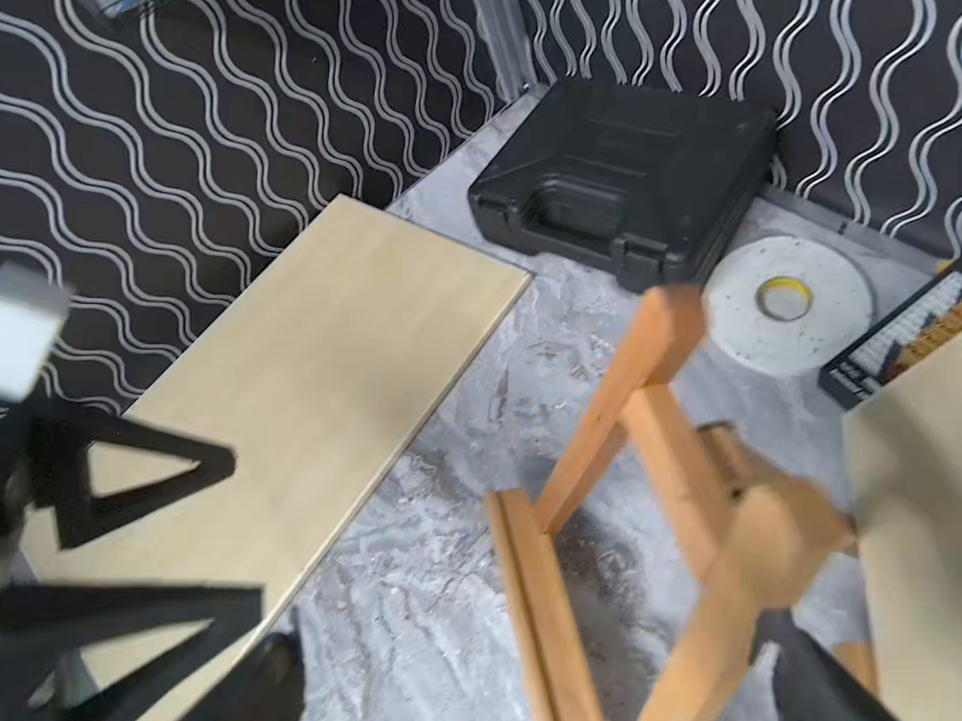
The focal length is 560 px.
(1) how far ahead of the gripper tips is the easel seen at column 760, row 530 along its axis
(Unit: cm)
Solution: 4.7
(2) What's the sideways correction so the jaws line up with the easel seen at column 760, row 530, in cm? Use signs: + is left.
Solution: -5.6
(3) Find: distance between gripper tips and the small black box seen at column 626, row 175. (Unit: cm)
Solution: 43.7
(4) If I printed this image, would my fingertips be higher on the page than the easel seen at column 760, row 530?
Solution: no
